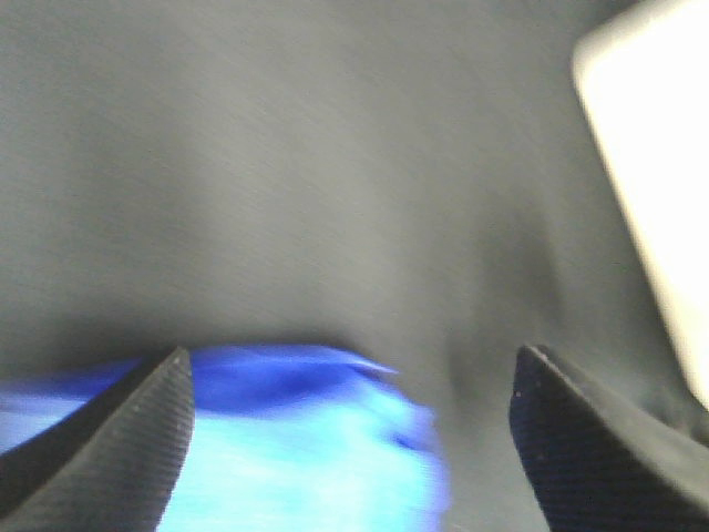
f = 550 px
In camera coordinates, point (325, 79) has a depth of 0.279 m.
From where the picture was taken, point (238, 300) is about 0.245 m away.
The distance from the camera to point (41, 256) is 0.211 m.
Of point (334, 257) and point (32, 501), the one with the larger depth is point (334, 257).
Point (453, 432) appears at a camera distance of 0.296 m.
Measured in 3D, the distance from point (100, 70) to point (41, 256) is 0.080 m.
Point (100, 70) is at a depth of 0.228 m.
